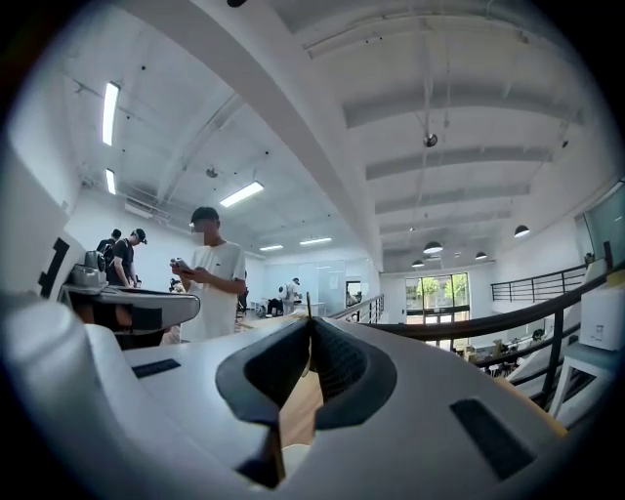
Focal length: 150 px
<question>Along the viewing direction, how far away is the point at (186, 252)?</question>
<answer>Approximately 455 centimetres</answer>
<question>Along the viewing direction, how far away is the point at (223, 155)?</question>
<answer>Approximately 256 centimetres</answer>
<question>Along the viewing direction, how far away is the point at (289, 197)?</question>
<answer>Approximately 415 centimetres</answer>
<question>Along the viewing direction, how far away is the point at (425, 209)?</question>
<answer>Approximately 380 centimetres</answer>
